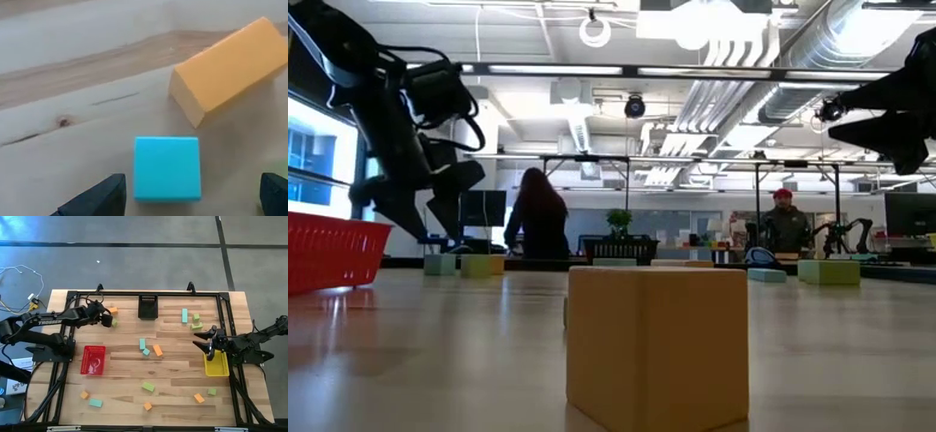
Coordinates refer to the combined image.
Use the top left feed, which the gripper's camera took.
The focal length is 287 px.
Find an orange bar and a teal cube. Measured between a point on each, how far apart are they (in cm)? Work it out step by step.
Orange bar: pixel (234, 67), depth ≈ 14.6 cm
Teal cube: pixel (167, 167), depth ≈ 13.2 cm
Difference in the image plane ≈ 6.0 cm
Depth difference = 14.6 - 13.2 = 1.4 cm
Total distance = sqrt(difference in the image plane^2 + depth difference^2) = sqrt(6.0^2 + 1.4^2) = 6.2 cm
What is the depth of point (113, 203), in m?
0.087
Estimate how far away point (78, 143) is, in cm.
15.8
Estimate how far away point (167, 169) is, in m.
0.131
